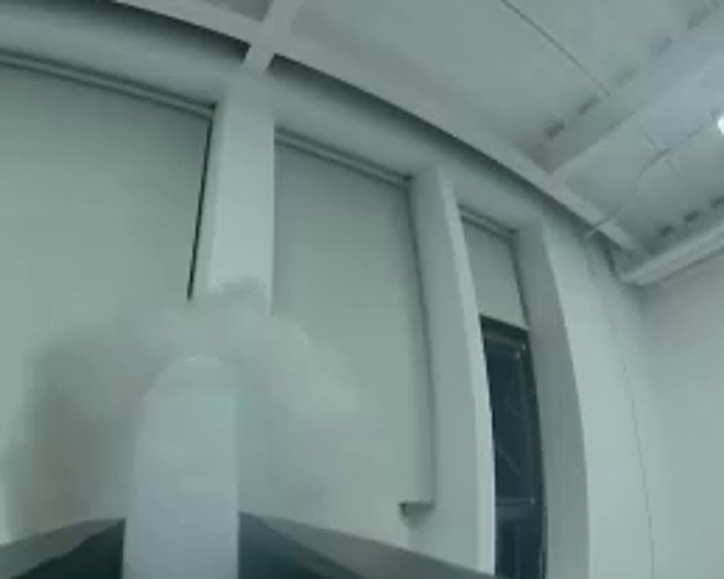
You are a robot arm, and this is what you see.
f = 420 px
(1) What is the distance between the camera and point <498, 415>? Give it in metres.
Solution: Estimated at 2.143m.
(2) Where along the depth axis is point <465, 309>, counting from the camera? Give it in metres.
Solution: Maybe 1.805m.
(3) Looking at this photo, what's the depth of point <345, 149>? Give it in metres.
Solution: I'd say 1.984m.
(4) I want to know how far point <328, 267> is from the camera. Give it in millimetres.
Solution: Roughly 1666mm.
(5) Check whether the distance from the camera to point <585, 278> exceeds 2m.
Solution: Yes
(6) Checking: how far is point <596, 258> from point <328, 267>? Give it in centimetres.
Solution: Estimated: 232.2cm.
